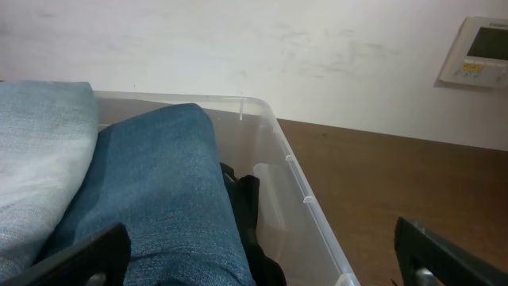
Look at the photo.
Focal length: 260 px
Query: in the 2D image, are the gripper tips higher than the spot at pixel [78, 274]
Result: Yes.
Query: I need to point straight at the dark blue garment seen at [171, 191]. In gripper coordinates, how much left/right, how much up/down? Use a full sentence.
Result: To line the gripper up with the dark blue garment seen at [171, 191] in its own frame, it should move 5.1 cm left and 2.3 cm down.
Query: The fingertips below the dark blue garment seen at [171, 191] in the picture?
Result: Yes.
